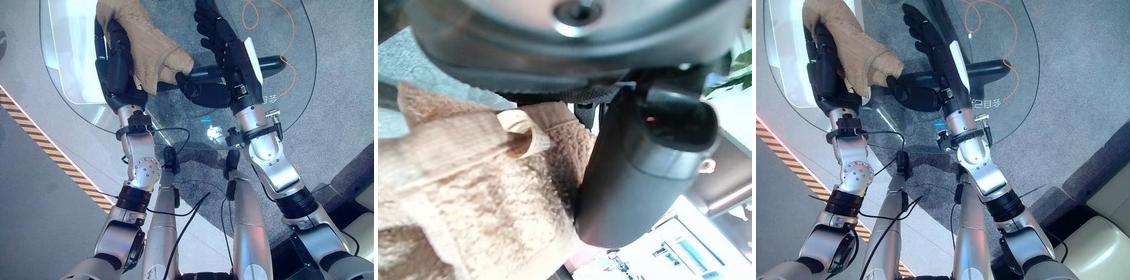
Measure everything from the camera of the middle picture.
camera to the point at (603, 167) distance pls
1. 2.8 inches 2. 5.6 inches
1.
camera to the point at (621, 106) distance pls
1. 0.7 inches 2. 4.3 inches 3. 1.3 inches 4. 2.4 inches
4.
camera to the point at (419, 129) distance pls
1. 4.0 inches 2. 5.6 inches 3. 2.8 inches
3.
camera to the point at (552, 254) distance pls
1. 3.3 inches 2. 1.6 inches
1.
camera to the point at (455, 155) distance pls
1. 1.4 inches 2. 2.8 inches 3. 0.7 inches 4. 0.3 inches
2.
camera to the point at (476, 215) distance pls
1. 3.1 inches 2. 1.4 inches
1.
